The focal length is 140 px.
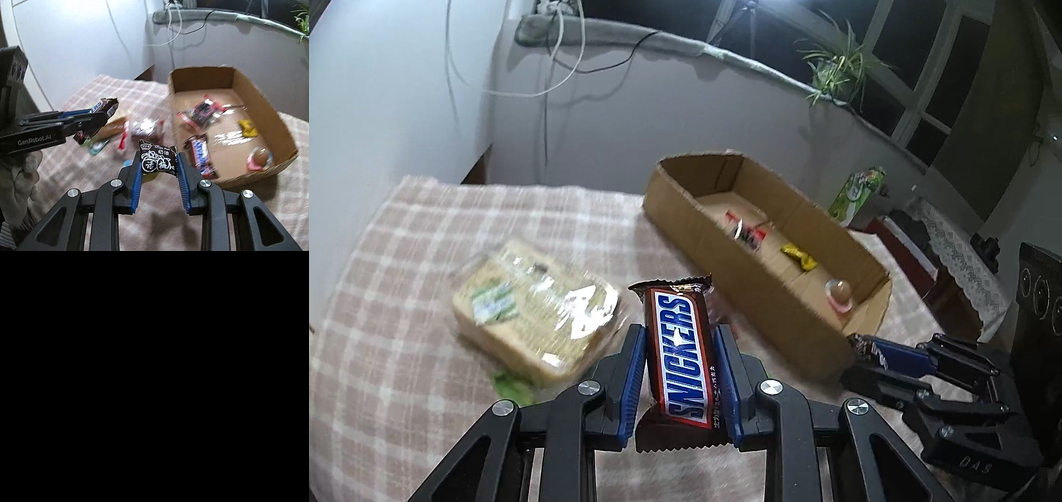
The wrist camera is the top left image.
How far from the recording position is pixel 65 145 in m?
0.269

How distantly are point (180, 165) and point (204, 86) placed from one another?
0.276 metres

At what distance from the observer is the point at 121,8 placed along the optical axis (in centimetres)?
44.9

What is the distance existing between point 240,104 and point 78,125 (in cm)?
30.5

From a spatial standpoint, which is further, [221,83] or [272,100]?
[272,100]

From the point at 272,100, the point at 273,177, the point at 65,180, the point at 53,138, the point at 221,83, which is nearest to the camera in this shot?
the point at 53,138

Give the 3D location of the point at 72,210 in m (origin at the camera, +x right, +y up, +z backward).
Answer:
(-0.040, -0.042, -0.053)

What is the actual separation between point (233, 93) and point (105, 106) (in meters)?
0.285

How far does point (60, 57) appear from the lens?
1.132 ft

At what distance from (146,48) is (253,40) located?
0.543 meters

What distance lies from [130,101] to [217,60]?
500mm

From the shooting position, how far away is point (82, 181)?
0.206 meters

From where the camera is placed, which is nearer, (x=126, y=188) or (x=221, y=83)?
(x=126, y=188)

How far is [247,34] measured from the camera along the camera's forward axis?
1.376ft

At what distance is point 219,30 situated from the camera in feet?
1.574

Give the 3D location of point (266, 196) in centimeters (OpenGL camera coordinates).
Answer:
(16.0, -10.6, -14.1)

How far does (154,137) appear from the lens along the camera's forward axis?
8.97 inches

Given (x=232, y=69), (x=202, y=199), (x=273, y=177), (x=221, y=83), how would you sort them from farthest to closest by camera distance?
(x=221, y=83), (x=232, y=69), (x=273, y=177), (x=202, y=199)

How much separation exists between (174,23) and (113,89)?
469 mm

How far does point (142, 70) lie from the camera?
73.4 cm

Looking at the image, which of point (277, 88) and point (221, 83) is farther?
point (277, 88)

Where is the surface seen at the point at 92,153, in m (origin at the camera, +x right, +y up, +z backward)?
(-0.115, -0.052, -0.247)

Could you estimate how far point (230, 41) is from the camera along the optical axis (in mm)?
489
